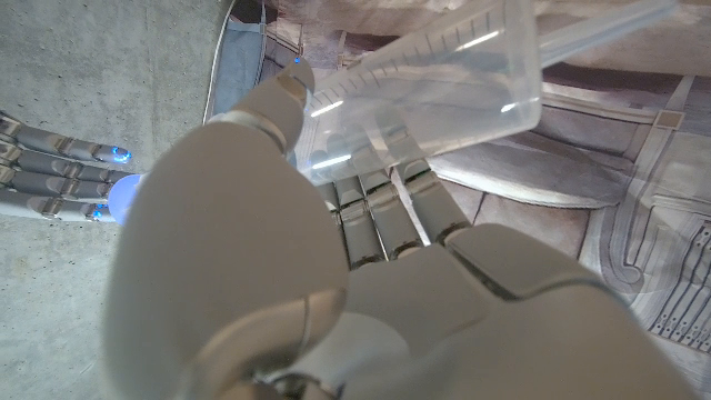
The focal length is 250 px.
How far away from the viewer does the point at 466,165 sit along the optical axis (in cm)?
47.7

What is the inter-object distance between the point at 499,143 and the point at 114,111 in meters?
0.957

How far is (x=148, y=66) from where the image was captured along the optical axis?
713 millimetres

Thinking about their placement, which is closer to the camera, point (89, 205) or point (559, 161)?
point (89, 205)

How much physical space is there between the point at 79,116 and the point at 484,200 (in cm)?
97.7

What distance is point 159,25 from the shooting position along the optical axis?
70.5cm

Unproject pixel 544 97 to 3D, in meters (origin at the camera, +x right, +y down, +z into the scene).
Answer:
(0.343, -0.175, 0.437)

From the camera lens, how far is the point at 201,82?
84.1cm

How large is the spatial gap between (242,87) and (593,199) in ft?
2.997

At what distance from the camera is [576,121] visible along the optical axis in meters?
0.429

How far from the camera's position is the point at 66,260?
2.299ft

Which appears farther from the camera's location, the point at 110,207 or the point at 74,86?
the point at 74,86

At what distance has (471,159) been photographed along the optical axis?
18.58 inches

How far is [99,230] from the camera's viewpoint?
2.445ft

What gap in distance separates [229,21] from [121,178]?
2.431 ft

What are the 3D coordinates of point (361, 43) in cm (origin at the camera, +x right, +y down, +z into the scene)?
(2.6, -33.6, 56.1)

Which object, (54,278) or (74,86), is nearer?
(74,86)
